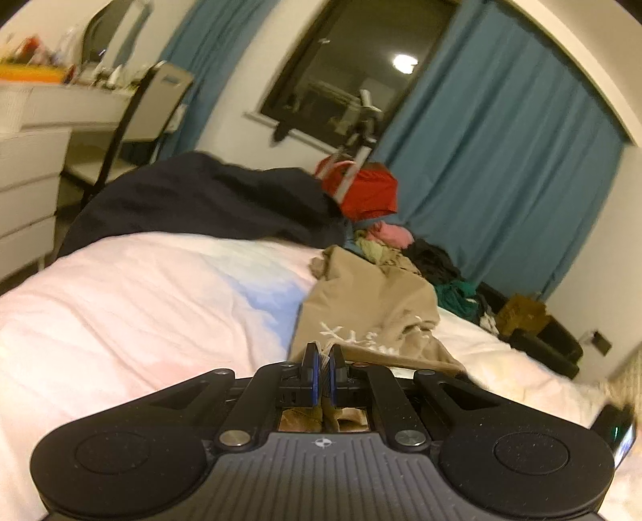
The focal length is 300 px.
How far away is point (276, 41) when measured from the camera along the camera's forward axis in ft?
4.254

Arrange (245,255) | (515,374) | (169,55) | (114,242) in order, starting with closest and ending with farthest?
(114,242) → (245,255) → (515,374) → (169,55)

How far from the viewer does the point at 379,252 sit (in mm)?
1370

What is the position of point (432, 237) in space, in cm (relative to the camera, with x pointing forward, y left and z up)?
(160.9, -61.9, 24.6)

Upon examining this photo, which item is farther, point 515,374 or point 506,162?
point 506,162

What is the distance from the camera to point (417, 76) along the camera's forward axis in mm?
1327

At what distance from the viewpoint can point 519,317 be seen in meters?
1.469

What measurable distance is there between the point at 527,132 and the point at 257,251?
1780mm

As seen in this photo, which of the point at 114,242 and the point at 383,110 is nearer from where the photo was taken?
the point at 114,242

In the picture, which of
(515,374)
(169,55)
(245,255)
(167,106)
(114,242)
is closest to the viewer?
(114,242)

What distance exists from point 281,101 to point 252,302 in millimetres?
1615

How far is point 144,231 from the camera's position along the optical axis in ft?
1.229

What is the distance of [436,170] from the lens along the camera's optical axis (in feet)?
4.726

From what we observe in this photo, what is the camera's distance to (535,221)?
1531 mm

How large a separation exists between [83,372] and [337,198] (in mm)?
1024

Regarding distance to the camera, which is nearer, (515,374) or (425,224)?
(515,374)

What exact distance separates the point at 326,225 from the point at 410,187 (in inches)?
41.66

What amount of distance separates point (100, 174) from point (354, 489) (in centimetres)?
129.6

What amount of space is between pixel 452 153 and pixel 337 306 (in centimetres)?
138.9

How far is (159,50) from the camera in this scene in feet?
3.846

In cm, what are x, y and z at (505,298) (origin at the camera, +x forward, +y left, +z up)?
(170.4, -120.3, -12.0)

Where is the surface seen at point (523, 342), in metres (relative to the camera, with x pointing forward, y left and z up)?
(1.110, -0.908, -0.284)

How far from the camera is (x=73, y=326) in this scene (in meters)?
0.188
